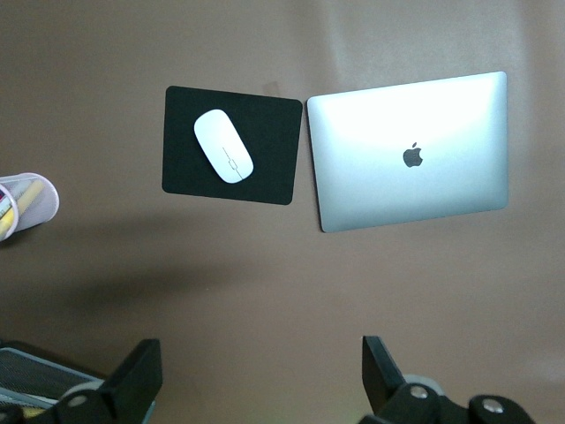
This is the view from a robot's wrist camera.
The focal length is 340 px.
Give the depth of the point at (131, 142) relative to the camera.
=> 522 millimetres
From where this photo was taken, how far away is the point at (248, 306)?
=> 580 millimetres
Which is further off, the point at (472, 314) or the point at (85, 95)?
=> the point at (472, 314)
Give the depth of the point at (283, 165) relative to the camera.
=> 533 millimetres
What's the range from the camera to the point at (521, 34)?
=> 500 millimetres
